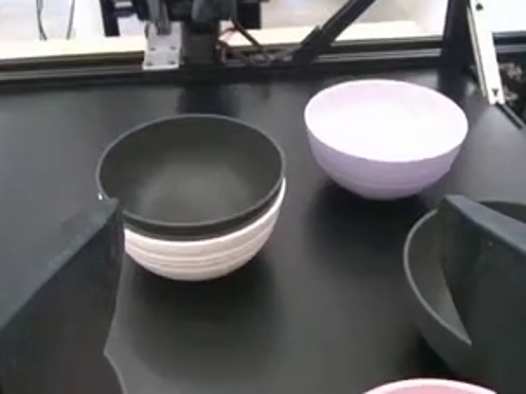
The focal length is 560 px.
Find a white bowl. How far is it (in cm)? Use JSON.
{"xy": [190, 261], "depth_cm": 40.5}
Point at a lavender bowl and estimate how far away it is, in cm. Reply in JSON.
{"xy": [387, 125], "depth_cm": 59.6}
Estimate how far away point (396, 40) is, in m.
0.842
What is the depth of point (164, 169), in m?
0.509
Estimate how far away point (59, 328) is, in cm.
7.7
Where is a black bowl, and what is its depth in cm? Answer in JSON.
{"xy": [190, 172], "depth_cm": 51.3}
